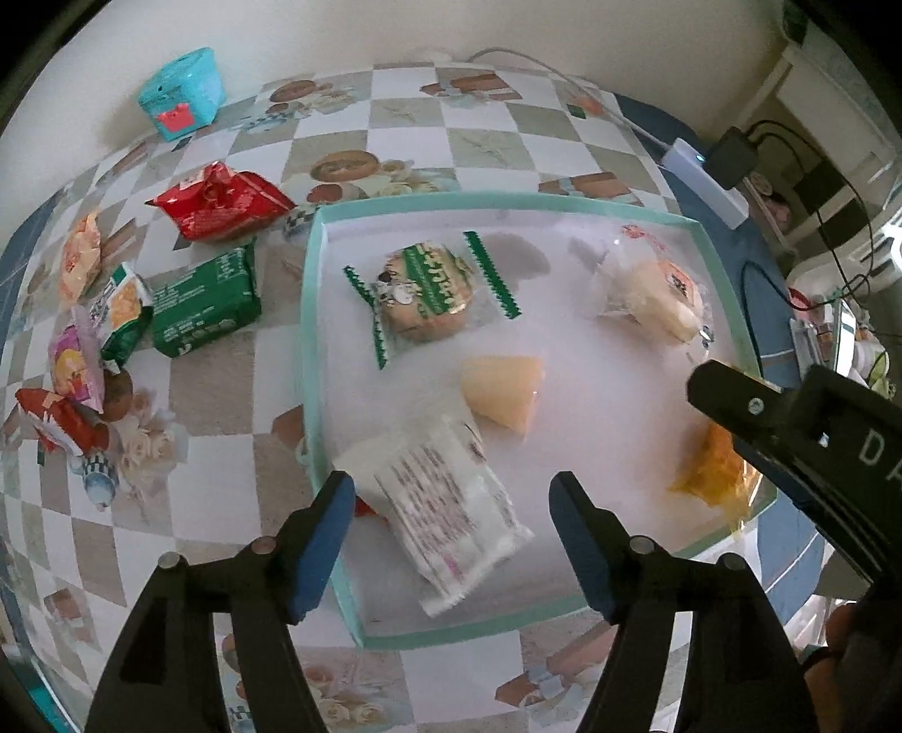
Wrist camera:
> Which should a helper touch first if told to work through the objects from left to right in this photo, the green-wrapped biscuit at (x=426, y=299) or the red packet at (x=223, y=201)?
the red packet
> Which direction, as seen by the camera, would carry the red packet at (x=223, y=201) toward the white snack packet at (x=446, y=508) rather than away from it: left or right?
right
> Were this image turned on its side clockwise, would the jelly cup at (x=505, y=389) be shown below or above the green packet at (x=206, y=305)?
below
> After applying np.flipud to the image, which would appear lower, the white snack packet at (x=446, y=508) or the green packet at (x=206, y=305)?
the green packet
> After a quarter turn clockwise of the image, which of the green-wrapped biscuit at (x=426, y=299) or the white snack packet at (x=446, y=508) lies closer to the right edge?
the green-wrapped biscuit
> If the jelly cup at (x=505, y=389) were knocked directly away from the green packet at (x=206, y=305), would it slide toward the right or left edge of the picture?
right
